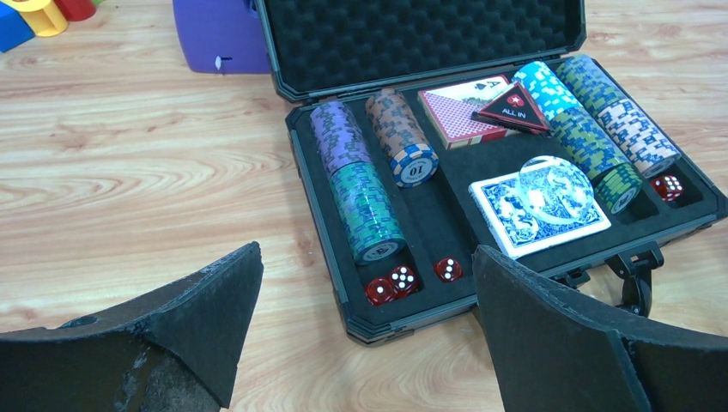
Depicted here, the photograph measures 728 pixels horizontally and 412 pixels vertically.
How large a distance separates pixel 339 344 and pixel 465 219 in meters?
0.135

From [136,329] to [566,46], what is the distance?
1.508ft

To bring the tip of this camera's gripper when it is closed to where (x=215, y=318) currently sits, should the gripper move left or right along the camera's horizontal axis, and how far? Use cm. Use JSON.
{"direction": "left", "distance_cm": 4.2}

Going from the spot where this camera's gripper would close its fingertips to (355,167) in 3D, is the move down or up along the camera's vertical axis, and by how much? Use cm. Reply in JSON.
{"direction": "up", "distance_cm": 4.9}

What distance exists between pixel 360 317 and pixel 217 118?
0.877 ft

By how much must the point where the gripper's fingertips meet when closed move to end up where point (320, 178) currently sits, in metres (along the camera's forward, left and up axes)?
(0.144, 0.038, 0.041)

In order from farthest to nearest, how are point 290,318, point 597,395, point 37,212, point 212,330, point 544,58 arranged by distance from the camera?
point 544,58
point 37,212
point 290,318
point 212,330
point 597,395

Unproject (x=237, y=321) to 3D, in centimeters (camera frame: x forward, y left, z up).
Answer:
(12.0, 4.3, -3.6)

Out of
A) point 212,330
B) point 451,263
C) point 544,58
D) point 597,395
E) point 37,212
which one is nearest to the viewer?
point 597,395

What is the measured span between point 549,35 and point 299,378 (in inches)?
16.44

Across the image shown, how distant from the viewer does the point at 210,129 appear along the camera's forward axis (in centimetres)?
37.8

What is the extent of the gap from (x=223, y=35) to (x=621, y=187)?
1.309ft

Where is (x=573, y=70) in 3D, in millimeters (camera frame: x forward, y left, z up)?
(364, -201, 137)

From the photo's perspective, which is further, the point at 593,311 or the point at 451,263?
the point at 451,263

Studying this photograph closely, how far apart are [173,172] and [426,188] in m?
0.236

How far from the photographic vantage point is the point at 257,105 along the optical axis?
39.9cm

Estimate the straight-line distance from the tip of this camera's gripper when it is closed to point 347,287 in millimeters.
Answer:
108

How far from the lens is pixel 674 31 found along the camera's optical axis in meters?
0.523

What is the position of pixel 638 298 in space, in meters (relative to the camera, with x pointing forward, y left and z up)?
(0.279, -0.204, -0.068)

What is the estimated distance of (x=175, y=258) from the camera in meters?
0.305

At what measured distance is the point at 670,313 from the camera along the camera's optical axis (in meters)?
0.308

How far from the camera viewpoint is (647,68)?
0.475 meters

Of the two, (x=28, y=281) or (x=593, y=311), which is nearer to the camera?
(x=593, y=311)

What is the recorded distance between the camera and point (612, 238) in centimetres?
27.8

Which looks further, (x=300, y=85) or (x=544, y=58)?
(x=544, y=58)

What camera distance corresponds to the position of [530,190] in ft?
0.928

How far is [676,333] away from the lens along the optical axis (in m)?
0.069
